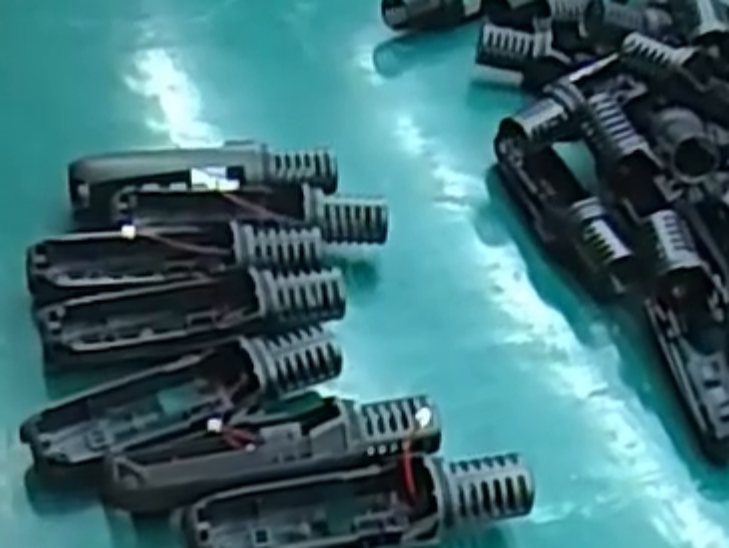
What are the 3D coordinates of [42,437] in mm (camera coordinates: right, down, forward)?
(-114, 58, 438)

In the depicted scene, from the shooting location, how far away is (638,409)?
527mm

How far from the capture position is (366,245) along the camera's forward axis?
0.564 meters

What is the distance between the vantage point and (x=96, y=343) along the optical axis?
49.1cm

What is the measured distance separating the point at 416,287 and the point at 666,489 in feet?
0.479

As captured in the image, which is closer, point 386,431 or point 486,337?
point 386,431

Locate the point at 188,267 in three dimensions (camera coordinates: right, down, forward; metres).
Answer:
(-0.073, -0.003, 0.517)

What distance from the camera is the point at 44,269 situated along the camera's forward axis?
516 mm

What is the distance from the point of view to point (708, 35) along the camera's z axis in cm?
66.8

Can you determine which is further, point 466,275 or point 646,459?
point 466,275

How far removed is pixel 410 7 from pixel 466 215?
0.188 meters

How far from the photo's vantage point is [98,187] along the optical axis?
0.565 metres

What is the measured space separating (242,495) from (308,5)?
39.3 cm

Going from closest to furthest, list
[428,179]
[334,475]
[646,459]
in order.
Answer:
1. [334,475]
2. [646,459]
3. [428,179]

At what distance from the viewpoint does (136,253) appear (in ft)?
1.733

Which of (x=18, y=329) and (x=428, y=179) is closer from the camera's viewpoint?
(x=18, y=329)

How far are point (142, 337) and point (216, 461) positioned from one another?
8.1 cm

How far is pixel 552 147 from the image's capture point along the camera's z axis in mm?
629

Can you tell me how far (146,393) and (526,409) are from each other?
0.508 ft

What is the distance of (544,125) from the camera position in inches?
24.54

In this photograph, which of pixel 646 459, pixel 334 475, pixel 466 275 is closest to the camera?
pixel 334 475

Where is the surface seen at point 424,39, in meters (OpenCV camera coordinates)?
(0.036, -0.143, 0.752)

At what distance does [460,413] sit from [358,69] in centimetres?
29.3
